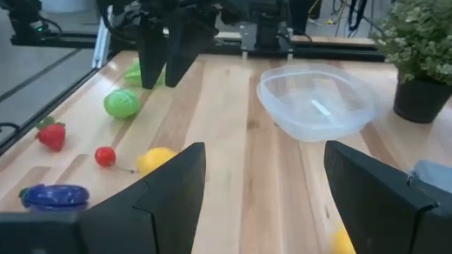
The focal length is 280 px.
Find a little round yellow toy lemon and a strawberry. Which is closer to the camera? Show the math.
Little round yellow toy lemon: at (157, 155), depth ≈ 31.9 cm
Strawberry: at (51, 135), depth ≈ 37.0 cm
Depths: 31.9 < 37.0
Closer to the camera: little round yellow toy lemon
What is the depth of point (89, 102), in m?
0.487
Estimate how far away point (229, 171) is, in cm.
35.6
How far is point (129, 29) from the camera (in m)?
0.343
